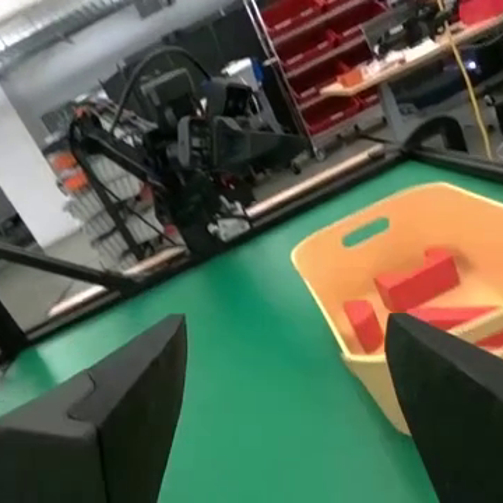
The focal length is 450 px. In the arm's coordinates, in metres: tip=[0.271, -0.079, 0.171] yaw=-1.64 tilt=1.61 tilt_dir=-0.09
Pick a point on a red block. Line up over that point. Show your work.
Red block: at (408, 288)
Spot straight below the gripper: below the image
Error right in the image ≈ 0.077 m
Error up in the image ≈ 0.241 m
Image right, in the arm's axes = (cos(yaw), sin(yaw)) = (cos(-1.64), sin(-1.64)) = (-0.069, -0.998)
Image up, in the arm's axes = (-sin(yaw), cos(yaw)) = (0.998, -0.069)
Move = error right * image right + error up * image up = 0.077 * (-0.069, -0.998) + 0.241 * (0.998, -0.069) = (0.235, -0.093) m
Goal = tip + move = (0.271, -0.079) + (0.235, -0.093) = (0.506, -0.172) m
Distance to move = sqrt(0.235^2 + (-0.093)^2) = 0.253 m
Lined up to begin with (within 0.02 m)? 0.253 >= 0.02, so no
